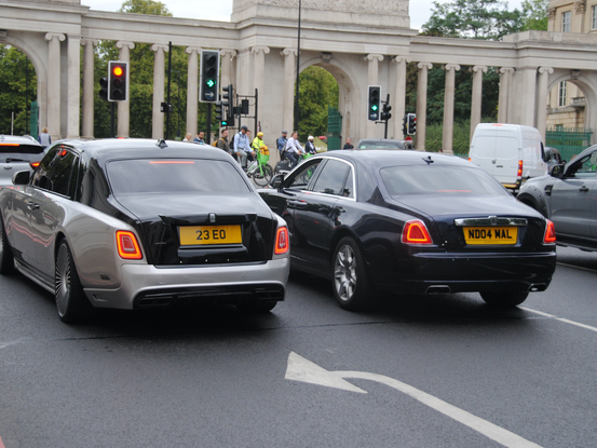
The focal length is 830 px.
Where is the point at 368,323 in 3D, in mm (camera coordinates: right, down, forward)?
(651, 922, 7731)

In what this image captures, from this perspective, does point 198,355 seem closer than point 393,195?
Yes

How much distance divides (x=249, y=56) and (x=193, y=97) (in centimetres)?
437

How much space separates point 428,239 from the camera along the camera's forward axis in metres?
7.60

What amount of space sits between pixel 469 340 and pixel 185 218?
2631 mm

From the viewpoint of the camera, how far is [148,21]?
5046cm

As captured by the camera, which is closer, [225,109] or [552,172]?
[552,172]

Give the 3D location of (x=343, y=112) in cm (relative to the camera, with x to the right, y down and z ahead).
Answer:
(308, -756, 5666)

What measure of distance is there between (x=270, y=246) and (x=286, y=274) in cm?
30

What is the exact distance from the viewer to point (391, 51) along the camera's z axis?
53.5 metres

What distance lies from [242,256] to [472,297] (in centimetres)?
362

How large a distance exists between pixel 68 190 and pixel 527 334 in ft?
14.4

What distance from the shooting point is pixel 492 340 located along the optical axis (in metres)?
7.17

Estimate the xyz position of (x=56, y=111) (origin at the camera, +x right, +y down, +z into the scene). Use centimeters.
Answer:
(-1384, -642, 4792)

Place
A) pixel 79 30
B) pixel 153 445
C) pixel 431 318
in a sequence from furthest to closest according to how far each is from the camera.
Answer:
1. pixel 79 30
2. pixel 431 318
3. pixel 153 445

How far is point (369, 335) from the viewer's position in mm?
7208

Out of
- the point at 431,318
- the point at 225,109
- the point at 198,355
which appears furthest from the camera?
the point at 225,109

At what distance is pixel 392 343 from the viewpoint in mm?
6901

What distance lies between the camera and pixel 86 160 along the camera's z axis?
7626 millimetres

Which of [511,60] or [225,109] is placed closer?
[225,109]

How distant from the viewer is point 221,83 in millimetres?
52655

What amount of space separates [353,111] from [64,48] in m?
18.6

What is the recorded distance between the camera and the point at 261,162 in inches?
1211
